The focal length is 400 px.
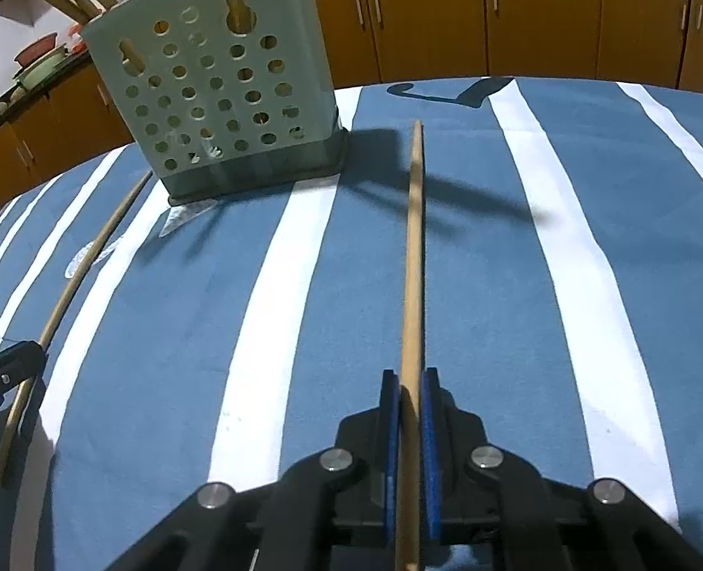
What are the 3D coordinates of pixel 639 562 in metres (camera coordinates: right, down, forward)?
(0.041, 0.043, 0.036)

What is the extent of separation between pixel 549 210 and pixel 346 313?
111 mm

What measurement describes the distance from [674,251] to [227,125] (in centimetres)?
24.7

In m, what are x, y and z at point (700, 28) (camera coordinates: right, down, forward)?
(1.225, -0.970, 0.772)

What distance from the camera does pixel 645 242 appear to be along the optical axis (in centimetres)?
14.9

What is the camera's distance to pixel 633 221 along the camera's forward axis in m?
0.159

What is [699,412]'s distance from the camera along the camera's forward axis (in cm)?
9.4

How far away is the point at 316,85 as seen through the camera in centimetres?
19.2

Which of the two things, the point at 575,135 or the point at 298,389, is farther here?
the point at 575,135

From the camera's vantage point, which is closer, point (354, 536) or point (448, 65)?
point (354, 536)

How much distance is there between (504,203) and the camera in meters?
0.185

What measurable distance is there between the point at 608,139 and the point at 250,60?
225 mm

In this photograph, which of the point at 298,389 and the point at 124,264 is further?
the point at 124,264

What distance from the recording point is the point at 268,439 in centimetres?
13.2

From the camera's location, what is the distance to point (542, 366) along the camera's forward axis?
126 mm

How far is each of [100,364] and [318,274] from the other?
12.7 centimetres

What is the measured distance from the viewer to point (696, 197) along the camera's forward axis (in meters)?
0.160
